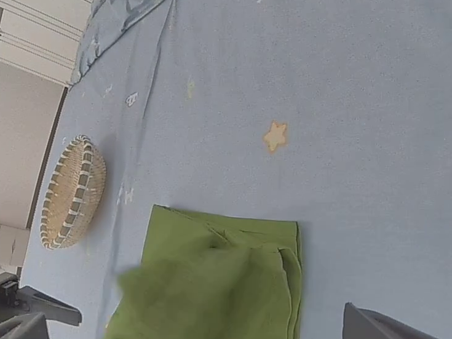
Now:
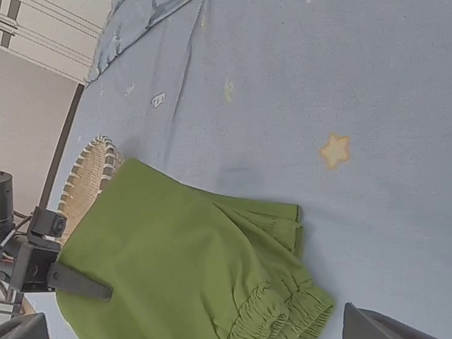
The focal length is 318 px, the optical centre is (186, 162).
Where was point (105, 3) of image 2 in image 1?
[85, 7]
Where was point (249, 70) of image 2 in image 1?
[208, 68]
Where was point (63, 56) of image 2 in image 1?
[47, 60]
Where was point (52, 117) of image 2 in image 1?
[40, 121]
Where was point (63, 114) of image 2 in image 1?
[50, 116]
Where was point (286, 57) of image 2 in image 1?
[238, 54]
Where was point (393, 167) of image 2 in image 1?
[323, 149]
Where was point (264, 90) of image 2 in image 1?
[219, 86]
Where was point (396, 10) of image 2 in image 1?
[332, 5]
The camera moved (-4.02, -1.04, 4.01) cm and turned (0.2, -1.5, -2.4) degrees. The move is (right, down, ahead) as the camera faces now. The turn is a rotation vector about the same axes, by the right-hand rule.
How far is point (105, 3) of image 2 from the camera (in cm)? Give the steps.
In image 1: (85, 7)
Lens distortion: too large to triangulate
Depth ≈ 160.8 cm
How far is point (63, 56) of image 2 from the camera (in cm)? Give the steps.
In image 1: (47, 60)
Lens distortion: too large to triangulate
Depth ≈ 221.4 cm
